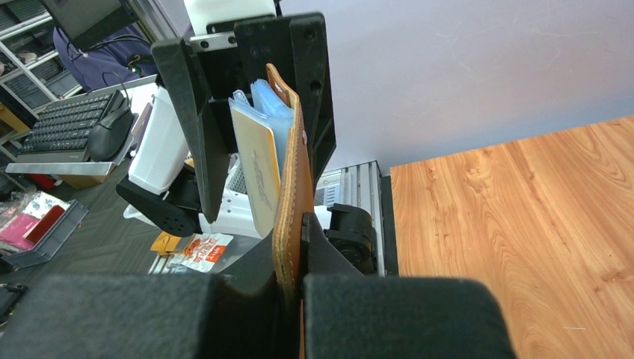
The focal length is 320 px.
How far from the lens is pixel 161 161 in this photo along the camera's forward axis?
412 millimetres

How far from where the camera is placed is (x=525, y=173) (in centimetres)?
59.6

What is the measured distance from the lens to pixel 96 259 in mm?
2486

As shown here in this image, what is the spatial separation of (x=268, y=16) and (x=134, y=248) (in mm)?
2638

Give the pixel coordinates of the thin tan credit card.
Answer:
(253, 168)

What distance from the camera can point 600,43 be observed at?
1.839 ft

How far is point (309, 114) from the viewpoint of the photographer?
0.209 metres

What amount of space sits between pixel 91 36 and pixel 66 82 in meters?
3.860

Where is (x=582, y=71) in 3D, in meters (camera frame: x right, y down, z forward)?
(0.500, -0.197, 0.593)

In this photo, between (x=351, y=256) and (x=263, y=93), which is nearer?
(x=263, y=93)

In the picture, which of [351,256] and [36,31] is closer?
[351,256]

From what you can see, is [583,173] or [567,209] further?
[583,173]

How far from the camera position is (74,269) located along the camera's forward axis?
2.504 metres

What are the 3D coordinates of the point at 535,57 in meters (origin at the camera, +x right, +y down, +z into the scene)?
(0.408, -0.222, 0.587)

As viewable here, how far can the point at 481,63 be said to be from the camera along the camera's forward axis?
1.990 feet

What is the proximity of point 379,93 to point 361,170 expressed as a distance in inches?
7.67

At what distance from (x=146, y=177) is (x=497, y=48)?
628mm

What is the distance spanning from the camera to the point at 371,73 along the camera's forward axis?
644 millimetres
